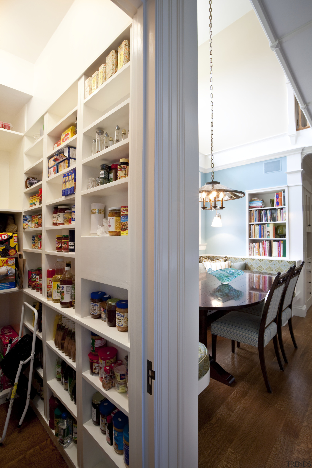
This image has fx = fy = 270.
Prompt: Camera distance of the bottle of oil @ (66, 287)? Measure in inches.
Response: 58.7

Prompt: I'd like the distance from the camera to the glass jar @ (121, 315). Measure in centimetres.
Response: 113.7

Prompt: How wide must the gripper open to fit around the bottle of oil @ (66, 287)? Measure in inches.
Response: 2.6

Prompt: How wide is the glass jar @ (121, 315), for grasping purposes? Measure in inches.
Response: 3.6

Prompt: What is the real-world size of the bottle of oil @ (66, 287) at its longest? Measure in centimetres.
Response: 26.7

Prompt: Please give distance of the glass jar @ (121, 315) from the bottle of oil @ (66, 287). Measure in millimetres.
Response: 505

